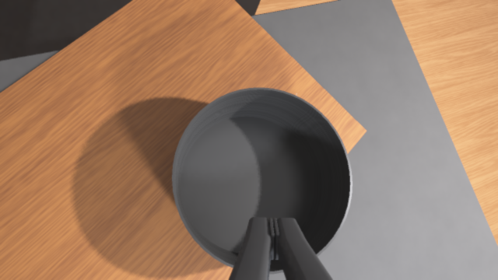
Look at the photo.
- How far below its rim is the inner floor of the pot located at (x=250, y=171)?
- about 74 millimetres
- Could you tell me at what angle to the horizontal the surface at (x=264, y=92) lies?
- about 88°
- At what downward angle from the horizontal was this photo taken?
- about 72°
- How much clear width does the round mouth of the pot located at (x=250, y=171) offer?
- about 172 millimetres
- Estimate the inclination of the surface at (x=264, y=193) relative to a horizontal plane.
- about 0°
